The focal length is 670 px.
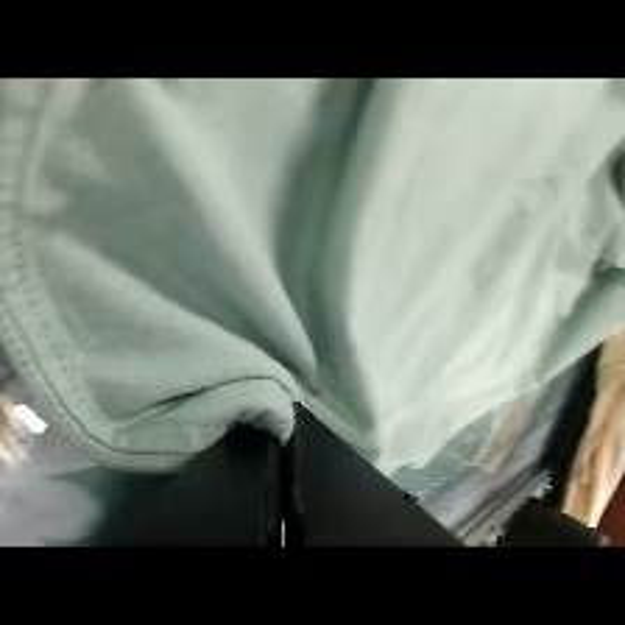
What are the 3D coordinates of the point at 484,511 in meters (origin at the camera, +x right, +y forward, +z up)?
(0.155, 0.539, -0.152)

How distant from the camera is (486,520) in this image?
546mm

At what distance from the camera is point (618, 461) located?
27.18 inches

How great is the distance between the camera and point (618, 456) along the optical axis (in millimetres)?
686

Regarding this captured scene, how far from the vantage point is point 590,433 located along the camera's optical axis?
2.197 feet

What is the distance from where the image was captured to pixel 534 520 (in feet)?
1.93

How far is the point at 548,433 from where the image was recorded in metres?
0.64

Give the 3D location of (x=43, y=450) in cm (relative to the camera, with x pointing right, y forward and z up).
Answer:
(-5.8, 15.6, -3.0)

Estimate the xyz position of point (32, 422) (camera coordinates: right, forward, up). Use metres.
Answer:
(-0.058, 0.151, -0.022)

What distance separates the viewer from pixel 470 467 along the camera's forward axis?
0.48 meters

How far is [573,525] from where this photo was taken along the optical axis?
58.4 centimetres

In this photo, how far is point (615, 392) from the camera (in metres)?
0.66
